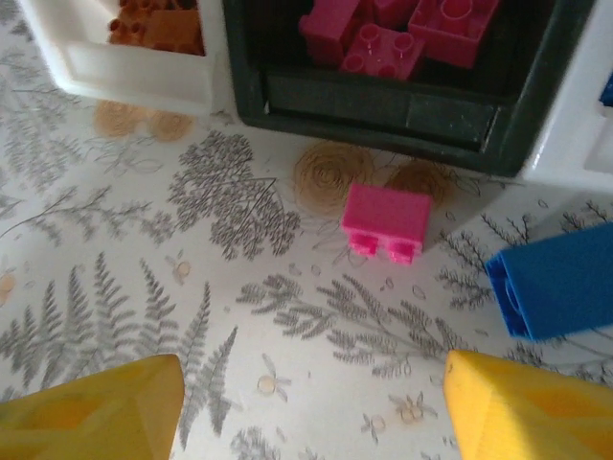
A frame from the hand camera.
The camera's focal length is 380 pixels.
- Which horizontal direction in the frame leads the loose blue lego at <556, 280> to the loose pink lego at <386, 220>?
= left
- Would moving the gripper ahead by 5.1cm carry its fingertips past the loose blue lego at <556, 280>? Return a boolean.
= True
